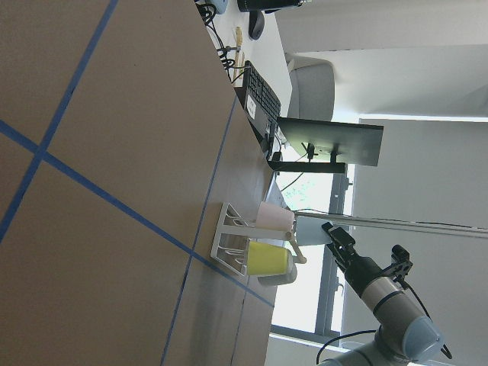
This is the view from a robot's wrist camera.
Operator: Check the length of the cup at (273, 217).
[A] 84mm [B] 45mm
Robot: A
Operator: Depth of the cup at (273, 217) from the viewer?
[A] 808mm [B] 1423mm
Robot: A
